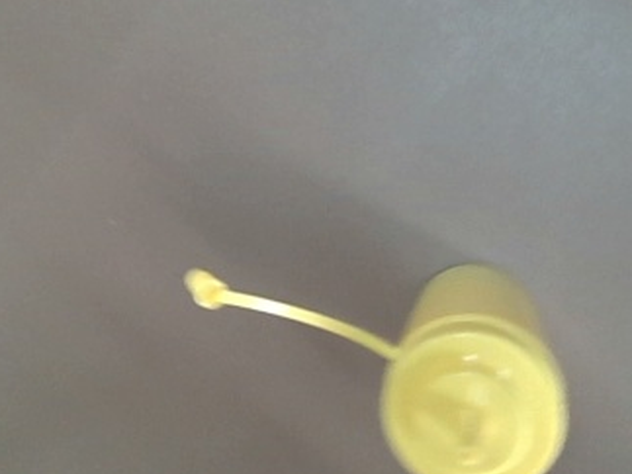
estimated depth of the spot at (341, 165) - 44.0 cm
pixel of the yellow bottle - (476, 386)
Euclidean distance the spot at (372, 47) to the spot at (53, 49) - 20.3 cm
